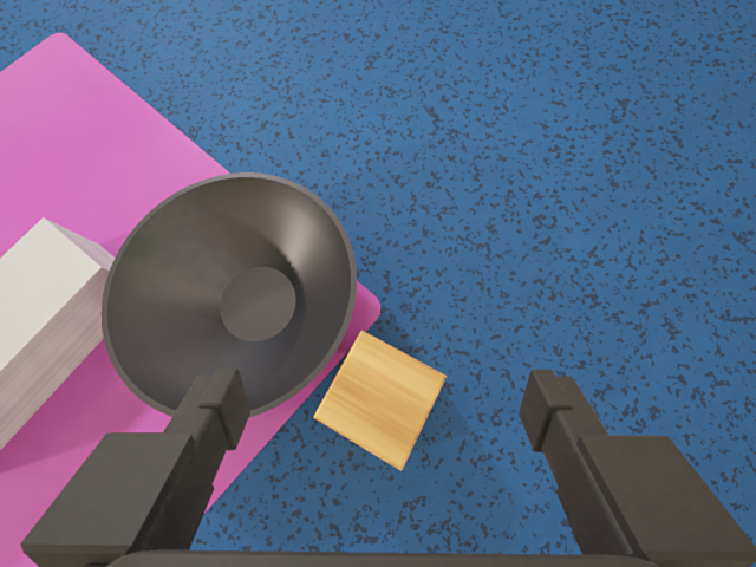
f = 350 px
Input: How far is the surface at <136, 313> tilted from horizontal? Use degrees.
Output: 49
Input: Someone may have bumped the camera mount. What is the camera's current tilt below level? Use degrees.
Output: 73
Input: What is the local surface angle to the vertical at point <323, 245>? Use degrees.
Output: 44
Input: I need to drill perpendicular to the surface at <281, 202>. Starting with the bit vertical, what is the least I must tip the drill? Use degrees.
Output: 49
